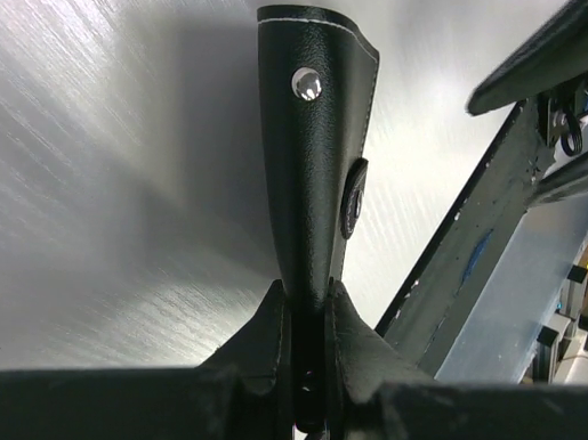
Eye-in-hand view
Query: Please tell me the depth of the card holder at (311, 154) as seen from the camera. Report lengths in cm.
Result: 10.0 centimeters
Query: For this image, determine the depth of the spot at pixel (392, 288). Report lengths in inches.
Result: 10.0 inches
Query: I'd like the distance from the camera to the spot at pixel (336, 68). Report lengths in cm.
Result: 9.6 centimeters
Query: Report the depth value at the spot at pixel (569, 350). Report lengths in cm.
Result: 85.8 centimeters
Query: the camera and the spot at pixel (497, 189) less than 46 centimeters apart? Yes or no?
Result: Yes
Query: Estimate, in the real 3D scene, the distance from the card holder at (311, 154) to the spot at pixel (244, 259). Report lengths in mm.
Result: 66 millimeters
